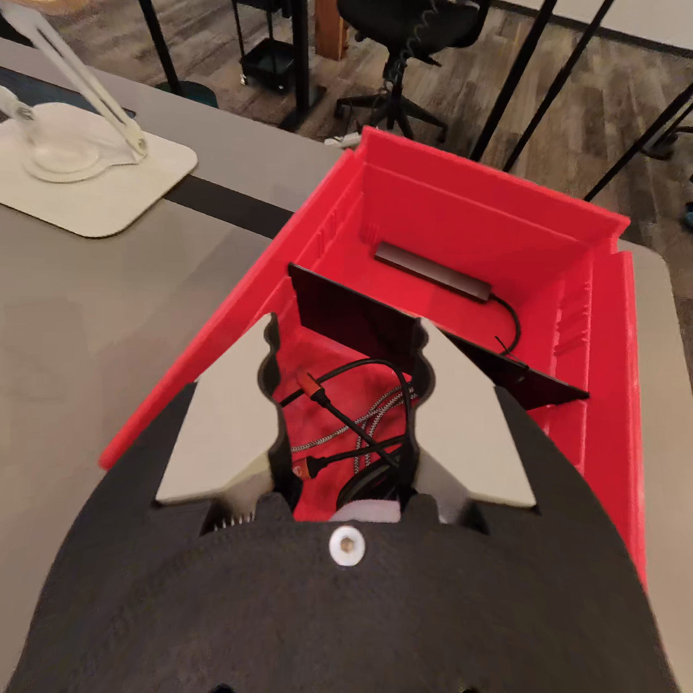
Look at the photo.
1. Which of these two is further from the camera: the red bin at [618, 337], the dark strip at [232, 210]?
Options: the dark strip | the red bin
the dark strip
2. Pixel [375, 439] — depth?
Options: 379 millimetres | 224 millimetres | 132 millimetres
224 millimetres
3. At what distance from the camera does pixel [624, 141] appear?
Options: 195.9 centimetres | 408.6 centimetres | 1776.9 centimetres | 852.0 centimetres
195.9 centimetres
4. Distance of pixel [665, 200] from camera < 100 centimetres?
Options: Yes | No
No
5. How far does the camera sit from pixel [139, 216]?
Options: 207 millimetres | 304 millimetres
304 millimetres
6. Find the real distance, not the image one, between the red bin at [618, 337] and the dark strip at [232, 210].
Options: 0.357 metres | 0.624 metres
0.357 metres
